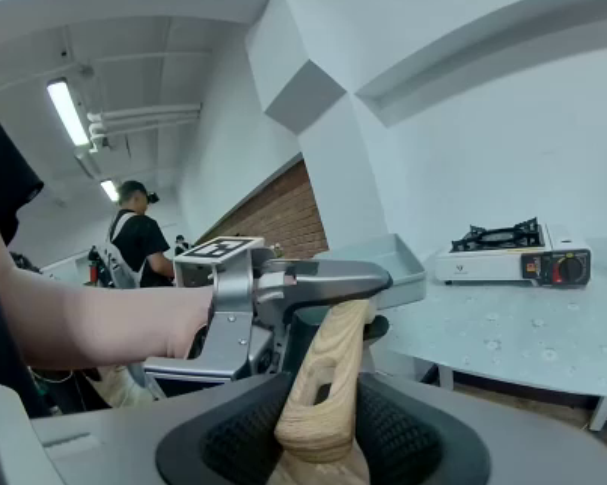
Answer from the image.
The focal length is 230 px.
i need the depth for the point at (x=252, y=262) Approximately 195 millimeters
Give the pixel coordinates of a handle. (x=324, y=374)
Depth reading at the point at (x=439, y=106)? Approximately 717 millimeters
